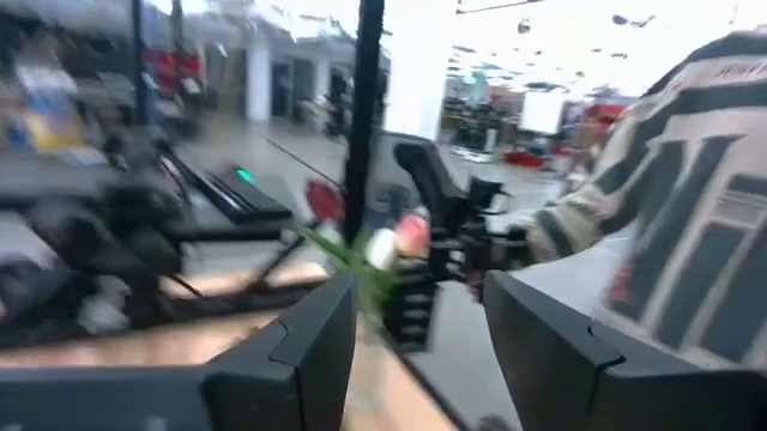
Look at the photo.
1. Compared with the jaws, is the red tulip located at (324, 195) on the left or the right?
Left.
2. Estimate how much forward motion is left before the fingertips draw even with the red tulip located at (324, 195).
0.29m.
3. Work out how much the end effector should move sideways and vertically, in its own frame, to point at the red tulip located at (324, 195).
Left 0.08m, then down 0.06m.
